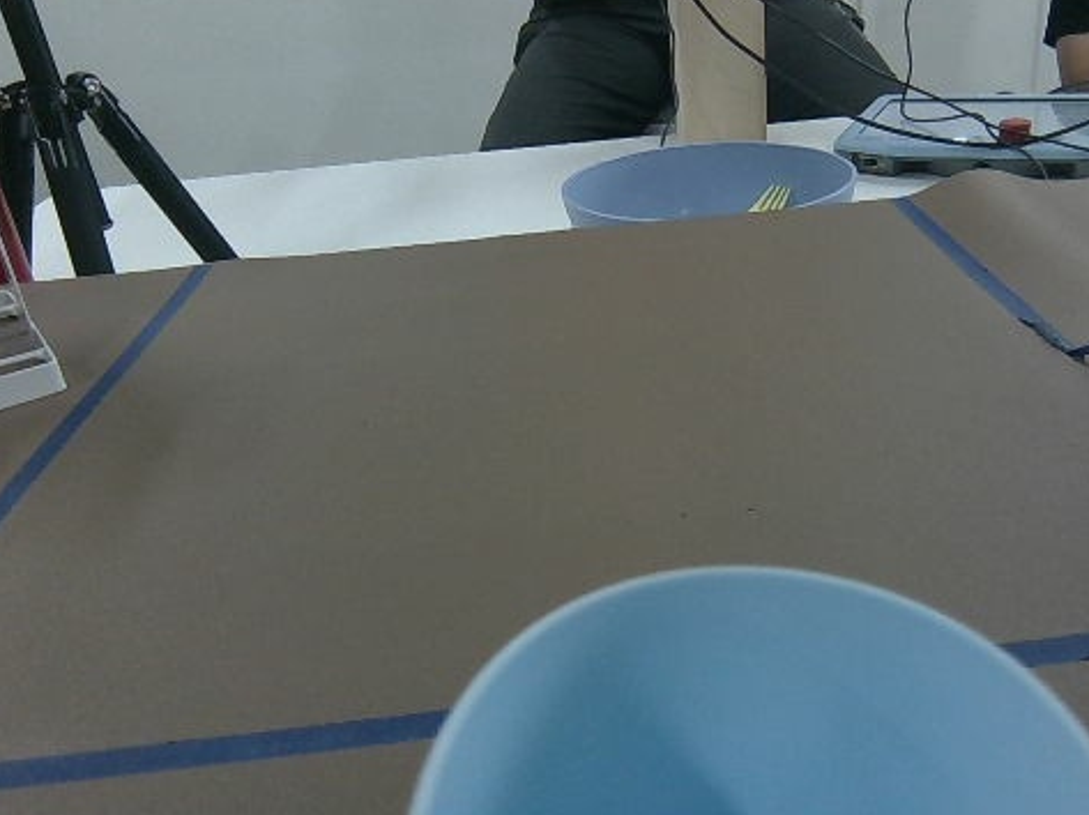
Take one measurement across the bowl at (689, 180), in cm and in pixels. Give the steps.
True size ≈ 19.7 cm
Edge pixels: (562, 195), (850, 164)
Size in pixels = √((850 - 562)² + (195 - 164)²) = 290 px
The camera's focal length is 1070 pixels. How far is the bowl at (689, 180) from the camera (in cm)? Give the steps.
Depth = focal length × true size / size in pixels = 1070 × 19.7 / 290 = 72.7 cm
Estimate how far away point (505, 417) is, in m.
0.416
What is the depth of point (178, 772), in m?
0.261
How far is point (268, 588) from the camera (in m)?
0.327
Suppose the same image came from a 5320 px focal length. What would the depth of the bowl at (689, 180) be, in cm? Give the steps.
Depth = focal length × true size / size in pixels = 5320 × 19.7 / 290 = 361.4 cm
